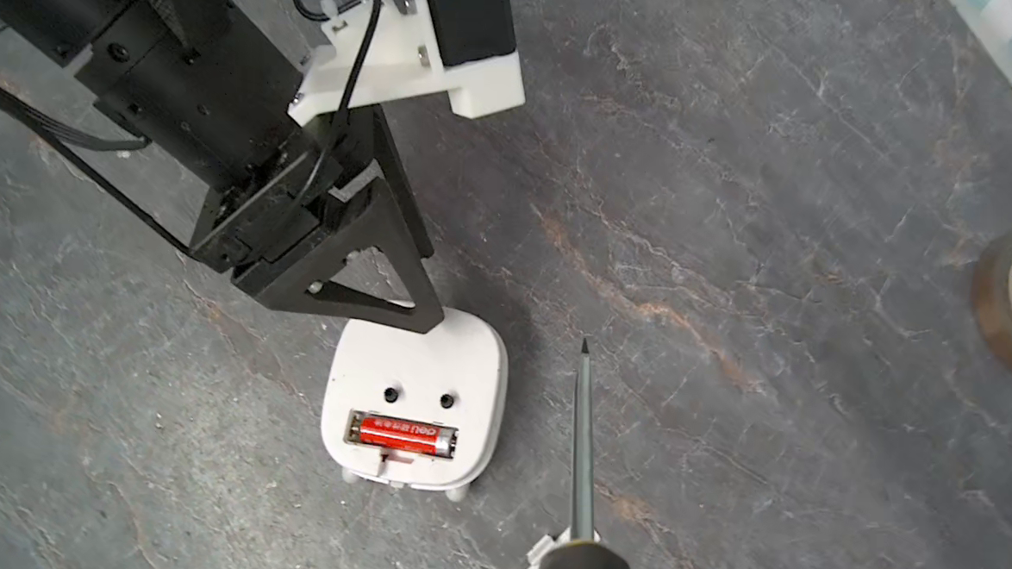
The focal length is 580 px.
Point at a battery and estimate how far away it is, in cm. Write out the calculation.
Location: (424, 439)
Endpoints: (348, 425), (455, 444)
Span in pixels = √((455 − 348)² + (444 − 425)²) = 109 px
True span ≈ 5.7 cm
Depth = focal length × true span / span in pixels = 580 × 5.7 / 109 = 30.3 cm
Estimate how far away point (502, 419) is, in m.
0.33
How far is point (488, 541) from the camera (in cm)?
33.3
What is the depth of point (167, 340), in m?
0.35
